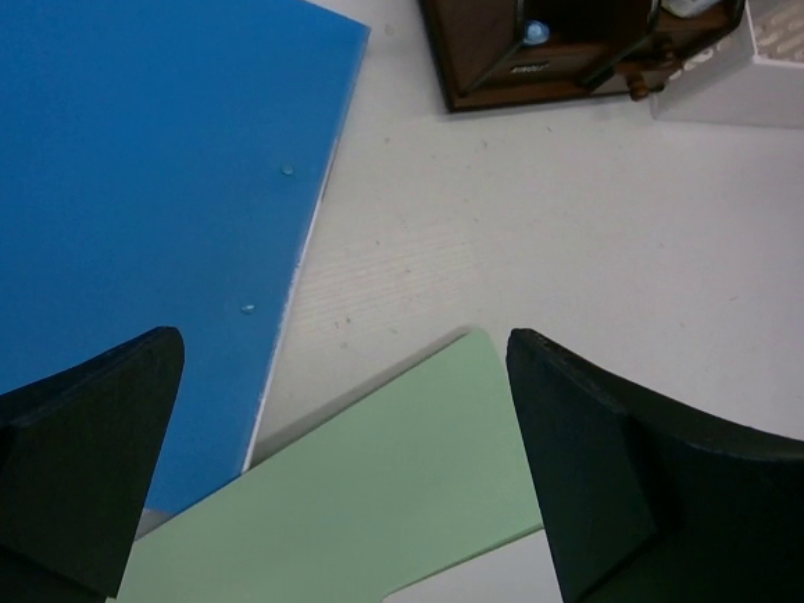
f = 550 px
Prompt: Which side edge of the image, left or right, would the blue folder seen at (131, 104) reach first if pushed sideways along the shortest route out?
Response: Left.

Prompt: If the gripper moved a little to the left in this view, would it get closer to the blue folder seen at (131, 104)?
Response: Yes.

